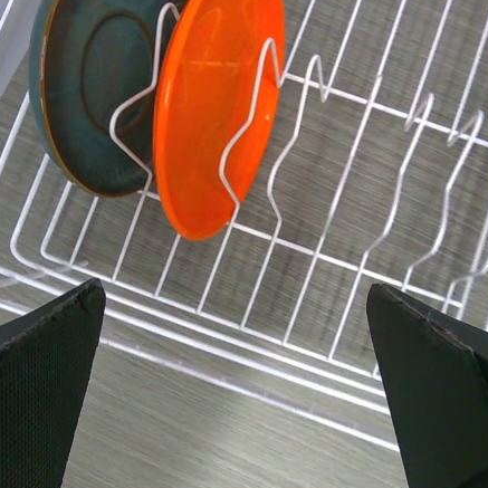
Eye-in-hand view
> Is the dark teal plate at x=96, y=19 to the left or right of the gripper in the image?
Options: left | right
left
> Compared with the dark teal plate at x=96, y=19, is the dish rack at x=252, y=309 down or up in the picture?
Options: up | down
down
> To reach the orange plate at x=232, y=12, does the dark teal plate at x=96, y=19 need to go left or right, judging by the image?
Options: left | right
right
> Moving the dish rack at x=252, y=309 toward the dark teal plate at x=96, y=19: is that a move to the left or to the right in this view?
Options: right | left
left
